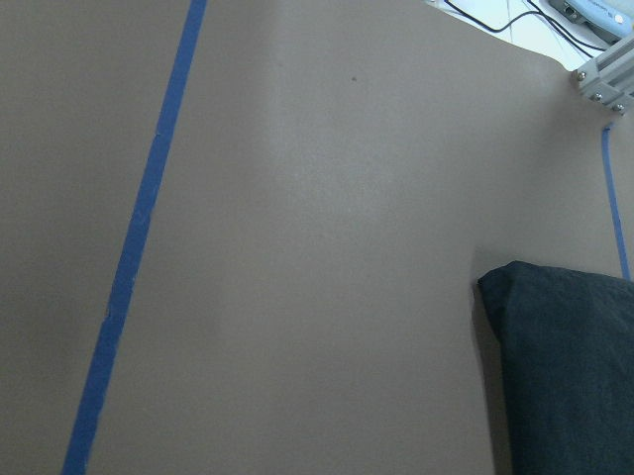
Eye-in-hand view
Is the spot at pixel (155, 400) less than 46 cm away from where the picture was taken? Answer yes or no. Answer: yes
